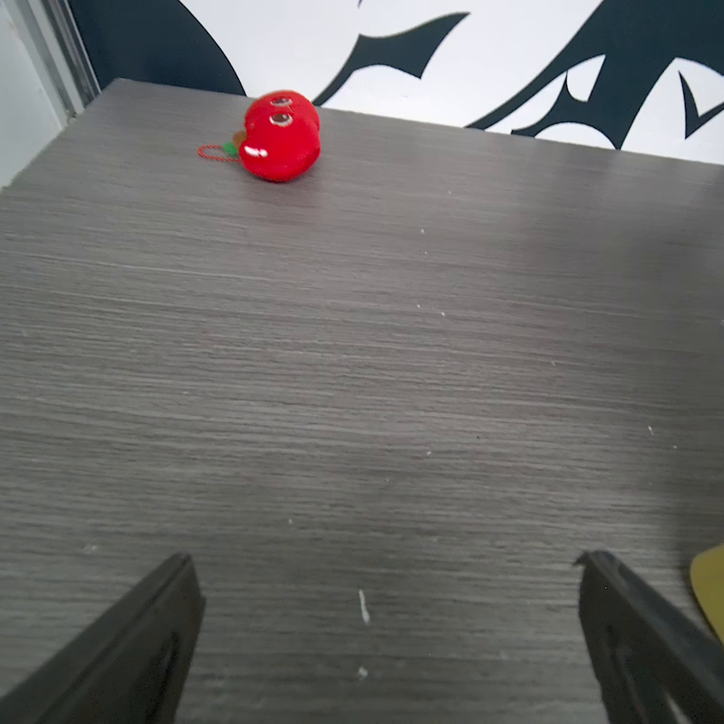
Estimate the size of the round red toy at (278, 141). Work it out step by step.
Actual size ≈ 6.5 cm
Edge pixels: (263, 178), (299, 94)
Size in pixels = √((299 − 263)² + (178 − 94)²) = 91 px
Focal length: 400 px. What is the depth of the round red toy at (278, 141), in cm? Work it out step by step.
Distance = focal length × actual size / size in pixels = 400 × 6.5 / 91 = 28.6 cm
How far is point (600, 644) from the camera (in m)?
0.087
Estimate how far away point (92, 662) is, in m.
0.063
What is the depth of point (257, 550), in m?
0.151
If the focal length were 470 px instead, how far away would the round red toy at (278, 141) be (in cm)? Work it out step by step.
Distance = focal length × actual size / size in pixels = 470 × 6.5 / 91 = 33.6 cm
